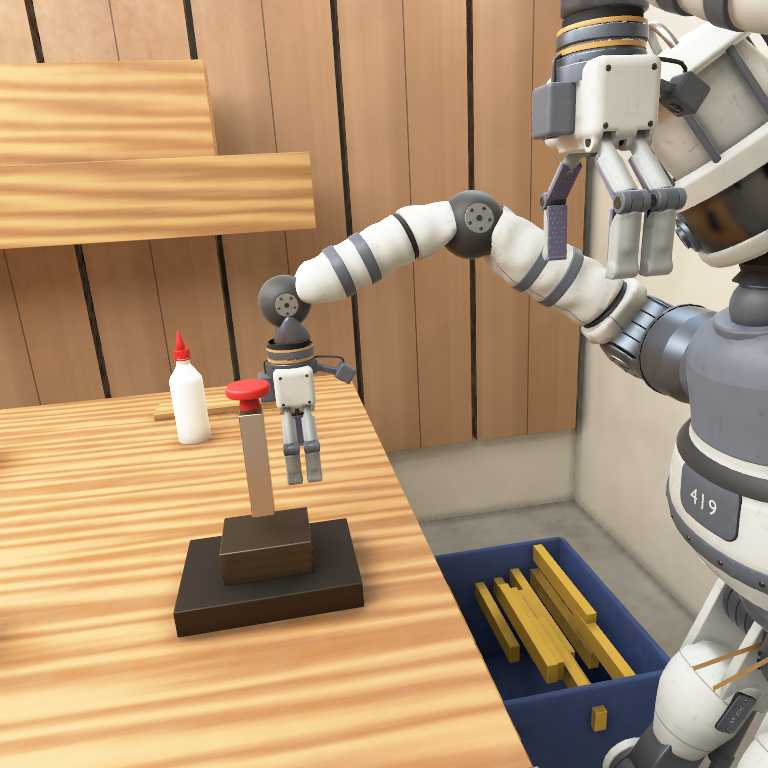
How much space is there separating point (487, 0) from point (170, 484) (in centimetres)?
172.1

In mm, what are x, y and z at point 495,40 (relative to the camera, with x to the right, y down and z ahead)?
(351, -1082, 1903)

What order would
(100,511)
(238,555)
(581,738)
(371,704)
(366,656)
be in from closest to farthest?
(371,704)
(366,656)
(238,555)
(100,511)
(581,738)

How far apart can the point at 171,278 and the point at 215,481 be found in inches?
41.28

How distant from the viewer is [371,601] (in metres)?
0.745

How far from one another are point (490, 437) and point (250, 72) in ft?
4.839

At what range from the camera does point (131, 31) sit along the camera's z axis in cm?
172.1

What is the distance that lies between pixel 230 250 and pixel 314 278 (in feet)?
4.183

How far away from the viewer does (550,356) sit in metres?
2.248

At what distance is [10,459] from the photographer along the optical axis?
124.8 centimetres

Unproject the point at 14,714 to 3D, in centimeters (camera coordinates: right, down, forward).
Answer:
(-37.1, 33.2, 60.7)

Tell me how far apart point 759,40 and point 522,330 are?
1075mm

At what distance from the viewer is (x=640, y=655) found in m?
1.271

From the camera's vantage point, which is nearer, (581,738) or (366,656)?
(366,656)

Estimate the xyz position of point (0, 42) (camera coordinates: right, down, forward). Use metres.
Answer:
(-1.062, -0.945, 1.673)

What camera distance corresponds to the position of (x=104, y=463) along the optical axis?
120.1 centimetres

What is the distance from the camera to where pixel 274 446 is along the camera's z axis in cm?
123.5

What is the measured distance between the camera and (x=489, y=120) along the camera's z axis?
1968 millimetres

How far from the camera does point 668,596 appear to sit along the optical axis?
6.259ft

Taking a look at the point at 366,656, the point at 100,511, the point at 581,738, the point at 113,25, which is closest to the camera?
the point at 366,656

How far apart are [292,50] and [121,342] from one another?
104.9cm

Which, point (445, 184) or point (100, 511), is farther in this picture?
point (445, 184)
